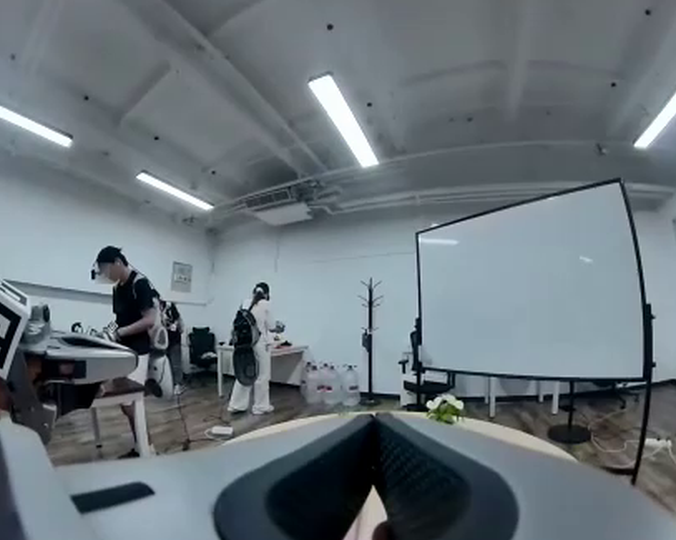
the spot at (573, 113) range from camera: 7.0ft
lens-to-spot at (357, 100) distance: 9.0ft
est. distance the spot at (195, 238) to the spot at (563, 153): 22.2ft
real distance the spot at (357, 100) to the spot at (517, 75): 6.1ft
